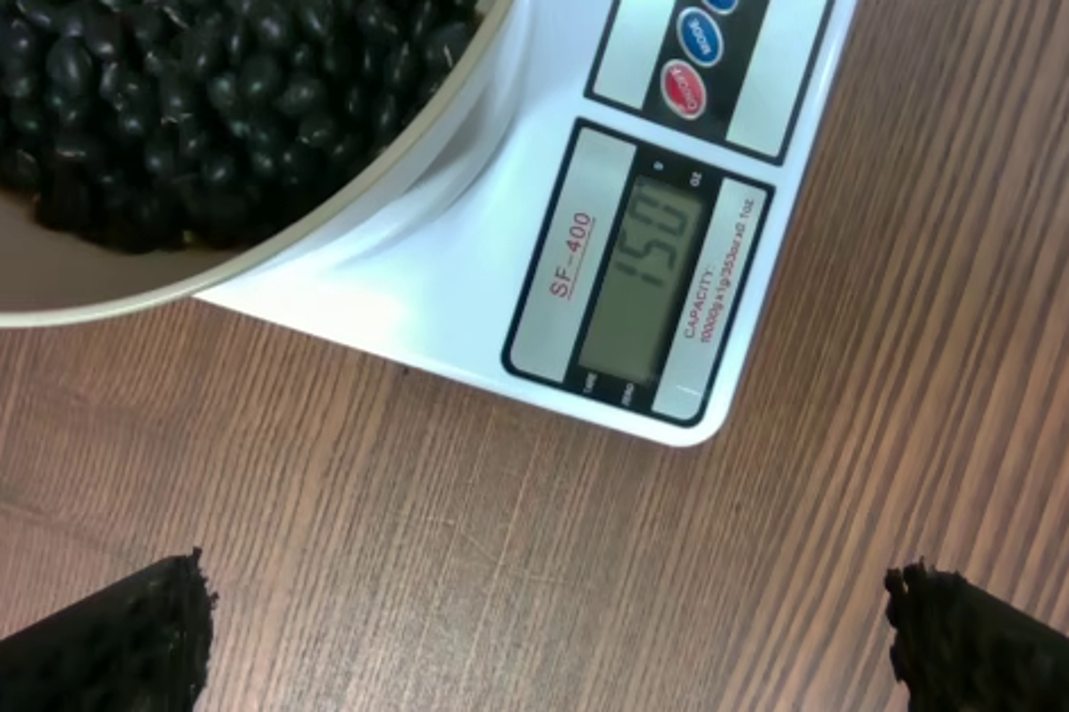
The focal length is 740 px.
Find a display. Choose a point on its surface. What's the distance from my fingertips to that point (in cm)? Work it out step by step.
Where the fingertips would meet: at (562, 603), depth: about 9.5 cm
Display: at (650, 259), depth: about 19.1 cm
Forward = object depth - fingertip depth = 19.1 - 9.5 = 9.6 cm
Right of the fingertips: about 2.2 cm
Down from the fingertips: about -5.5 cm
Distance = sqrt(forward^2 + right^2 + down^2) = sqrt(9.6^2 + 2.2^2 + (-5.5)^2) = 11.3 cm
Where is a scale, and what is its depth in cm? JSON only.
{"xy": [554, 280], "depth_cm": 18.8}
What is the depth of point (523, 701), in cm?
21.1
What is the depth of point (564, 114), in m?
0.19
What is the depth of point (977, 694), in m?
0.08
